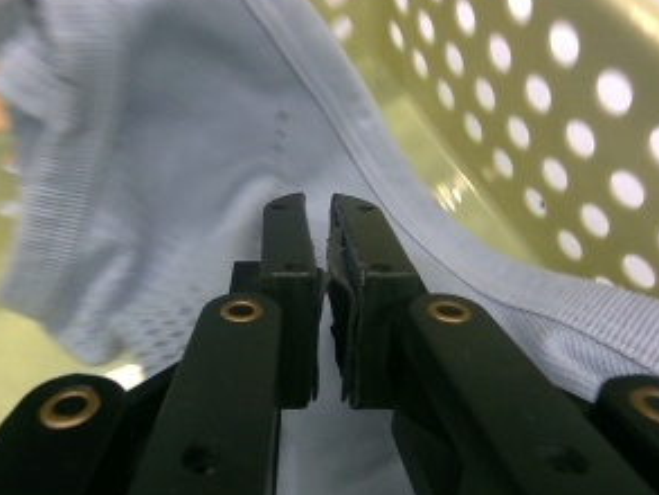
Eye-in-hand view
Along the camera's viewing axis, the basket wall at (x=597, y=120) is 113 mm out.
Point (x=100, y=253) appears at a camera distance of 134 mm.
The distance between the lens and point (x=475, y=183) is 171 mm.
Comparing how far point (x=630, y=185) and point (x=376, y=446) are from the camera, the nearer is point (x=630, y=185).
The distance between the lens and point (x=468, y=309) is 79 mm.
